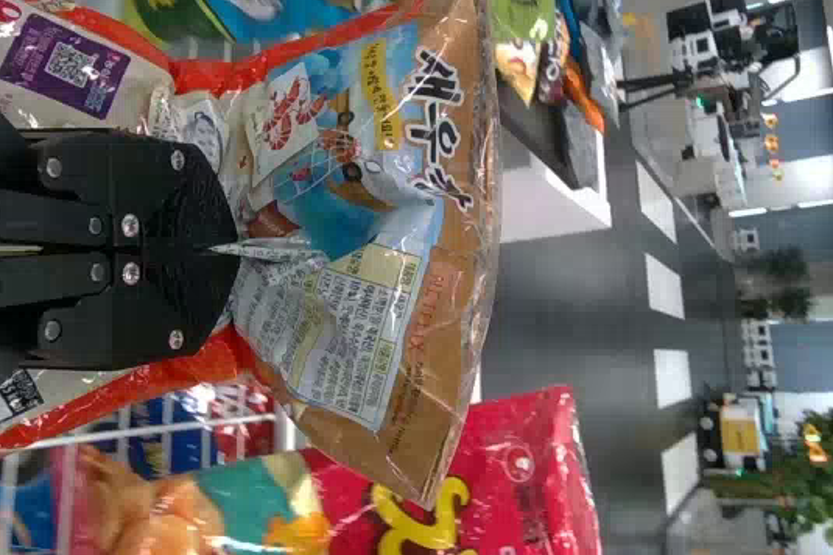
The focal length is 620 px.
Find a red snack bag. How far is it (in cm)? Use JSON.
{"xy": [282, 538], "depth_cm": 25.5}
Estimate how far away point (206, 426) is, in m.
0.337
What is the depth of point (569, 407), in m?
0.311
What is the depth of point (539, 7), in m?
0.319
